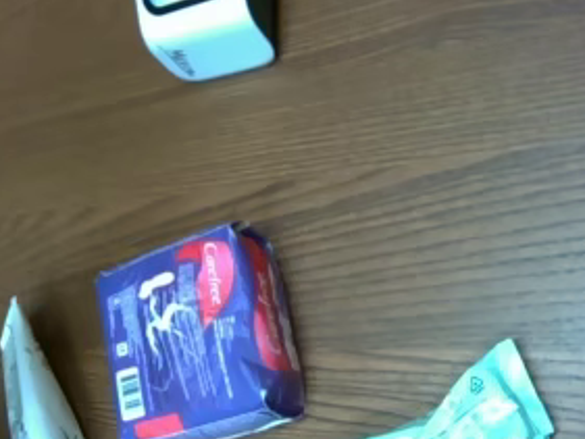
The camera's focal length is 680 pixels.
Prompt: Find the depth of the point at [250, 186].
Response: 49.9 centimetres.

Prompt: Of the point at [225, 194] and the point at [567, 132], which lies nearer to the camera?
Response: The point at [567, 132].

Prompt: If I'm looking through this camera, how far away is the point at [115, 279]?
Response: 46.5 centimetres.

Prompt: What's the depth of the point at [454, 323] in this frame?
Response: 40.7 centimetres.

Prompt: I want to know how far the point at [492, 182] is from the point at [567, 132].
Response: 5.0 centimetres.

